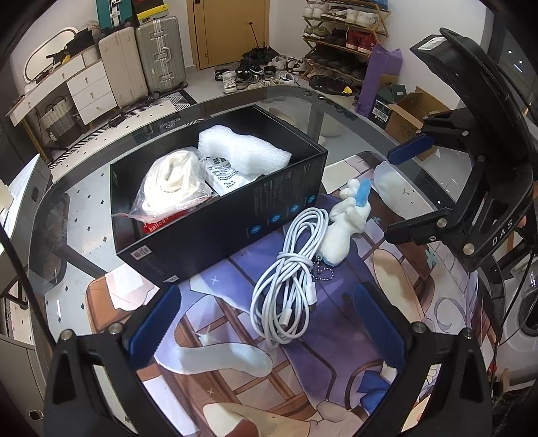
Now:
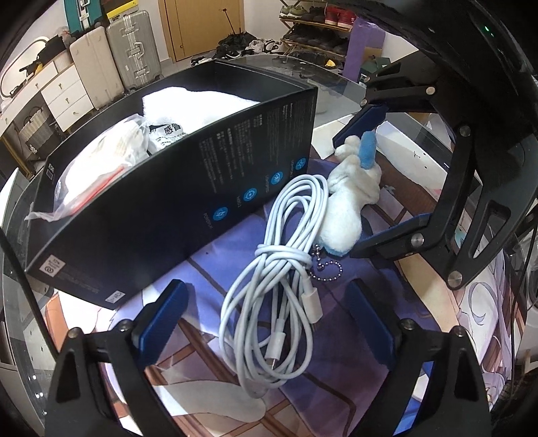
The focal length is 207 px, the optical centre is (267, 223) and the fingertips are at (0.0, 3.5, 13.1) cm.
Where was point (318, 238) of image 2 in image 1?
[319, 252]
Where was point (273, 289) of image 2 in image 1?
[286, 280]
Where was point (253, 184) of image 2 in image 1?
[279, 211]
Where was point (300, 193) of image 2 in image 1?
[309, 220]
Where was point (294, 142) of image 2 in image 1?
[308, 186]
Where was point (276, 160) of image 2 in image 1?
[295, 197]
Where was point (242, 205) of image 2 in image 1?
[269, 225]
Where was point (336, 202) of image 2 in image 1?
[334, 229]
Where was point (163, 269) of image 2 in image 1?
[209, 263]
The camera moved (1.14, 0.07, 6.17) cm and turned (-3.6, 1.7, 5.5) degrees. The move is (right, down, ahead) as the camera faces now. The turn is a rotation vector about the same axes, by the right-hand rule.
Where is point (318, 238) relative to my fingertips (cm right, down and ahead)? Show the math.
Same point in image 1: (319, 252)
Lens distortion: small
Without the rotation = (319, 252) rotated by (3.6, -1.7, -5.5) degrees = (314, 234)
Parallax in x = 314 − 318 = -4 px, too small to triangulate
Depth by eye ≈ 11.1 cm
Right of the camera = (x − centre x) × depth / focal length = (318 − 267) × 11.1 / 207 = 2.7 cm
Down from the camera = (y − centre y) × depth / focal length = (238 − 223) × 11.1 / 207 = 0.8 cm
Offset = (right, down, depth) − fingertips = (2.7, 0.8, 11.1) − (0.0, 3.5, 13.1) = (2.7, -2.7, -2.0) cm
Between the fingers? no
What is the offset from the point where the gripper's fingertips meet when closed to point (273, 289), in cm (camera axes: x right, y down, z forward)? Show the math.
Same point in image 1: (286, 280)
Lens distortion: too large to triangulate
Depth by eye ≈ 10.5 cm
Right of the camera ≈ 0.3 cm
Down from the camera ≈ 3.5 cm
Offset = (right, down, depth) − fingertips = (0.3, 3.5, 10.5) − (0.0, 3.5, 13.1) = (0.3, 0.0, -2.6) cm
Between the fingers? yes
